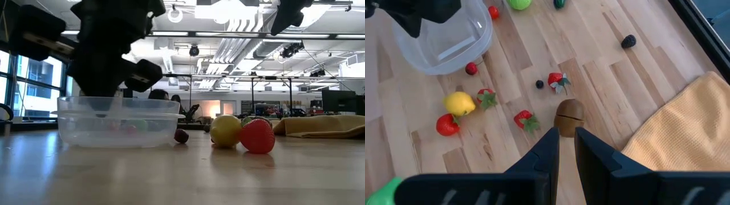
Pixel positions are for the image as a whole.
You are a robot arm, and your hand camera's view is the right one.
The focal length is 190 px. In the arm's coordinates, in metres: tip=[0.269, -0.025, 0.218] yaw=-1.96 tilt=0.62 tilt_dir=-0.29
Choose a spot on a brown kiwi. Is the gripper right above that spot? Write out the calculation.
Brown kiwi: pixel (569, 112)
Spot straight below the gripper: (565, 146)
Error right in the picture: about 0.007 m
Error up in the picture: about 0.052 m
Picture right, in the arm's axes = (cos(yaw), sin(yaw)) = (cos(-1.96), sin(-1.96)) = (-0.379, -0.925)
Picture up, in the arm's axes = (-sin(yaw), cos(yaw)) = (0.925, -0.379)
Move = error right * picture right + error up * picture up = 0.007 * (-0.379, -0.925) + 0.052 * (0.925, -0.379) = (0.045, -0.026) m
New position = tip + move = (0.269, -0.025) + (0.045, -0.026) = (0.314, -0.051) m
Length of the move = sqrt(0.045^2 + (-0.026)^2) = 0.052 m
Lined up (within 0.02 m)? 0.052 >= 0.02, so no
